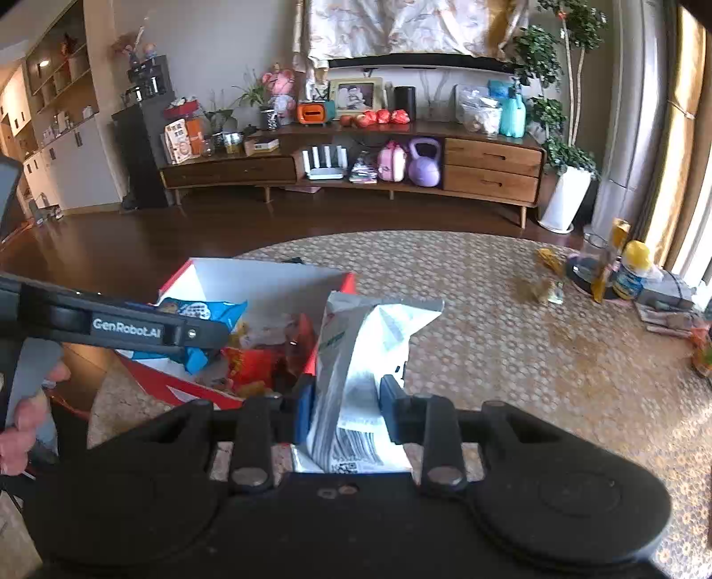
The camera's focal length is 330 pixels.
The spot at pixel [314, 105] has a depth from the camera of 63.1 in.
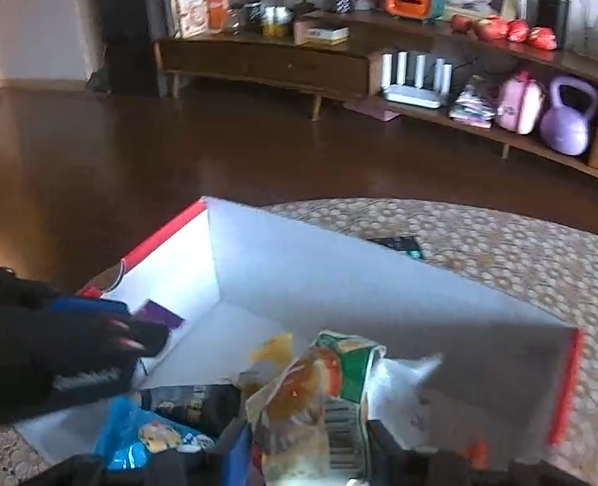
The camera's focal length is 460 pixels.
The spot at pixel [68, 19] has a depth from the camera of 94.6 in.
